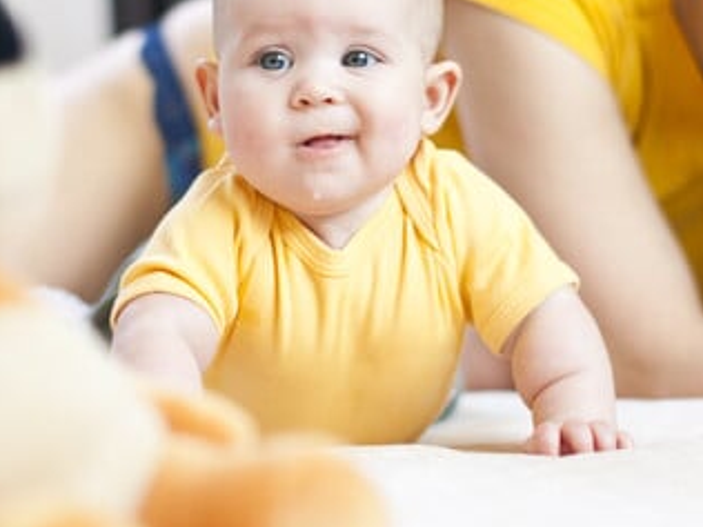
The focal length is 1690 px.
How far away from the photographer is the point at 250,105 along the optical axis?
1032mm

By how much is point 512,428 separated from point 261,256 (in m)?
0.29

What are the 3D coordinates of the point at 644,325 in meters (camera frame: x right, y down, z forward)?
(0.25, 0.05, 1.43)

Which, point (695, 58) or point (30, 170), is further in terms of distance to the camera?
point (695, 58)

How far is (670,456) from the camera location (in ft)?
3.38

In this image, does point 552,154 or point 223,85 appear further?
point 552,154

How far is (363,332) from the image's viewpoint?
111 cm

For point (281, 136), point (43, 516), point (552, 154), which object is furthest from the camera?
point (552, 154)

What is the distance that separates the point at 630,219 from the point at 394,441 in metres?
0.35

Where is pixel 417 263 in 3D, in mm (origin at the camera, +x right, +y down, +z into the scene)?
(43, 0, 1114)

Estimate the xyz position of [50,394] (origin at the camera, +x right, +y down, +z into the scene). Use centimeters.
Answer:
(-11, 5, 62)

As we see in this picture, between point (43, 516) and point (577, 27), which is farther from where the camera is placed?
point (577, 27)

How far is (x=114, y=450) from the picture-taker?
2.11ft

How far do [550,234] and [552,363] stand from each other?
0.34 m

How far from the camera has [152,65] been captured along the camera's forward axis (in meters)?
1.71

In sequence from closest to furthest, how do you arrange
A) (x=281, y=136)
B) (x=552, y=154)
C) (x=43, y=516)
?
(x=43, y=516) < (x=281, y=136) < (x=552, y=154)

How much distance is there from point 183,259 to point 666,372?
548 mm

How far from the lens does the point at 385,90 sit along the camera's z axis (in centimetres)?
104

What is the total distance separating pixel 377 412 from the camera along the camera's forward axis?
1.14 meters

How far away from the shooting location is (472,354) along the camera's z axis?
1597 millimetres

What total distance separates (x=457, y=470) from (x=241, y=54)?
287mm

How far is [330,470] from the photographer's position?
0.64 metres

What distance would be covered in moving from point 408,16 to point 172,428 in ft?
1.39
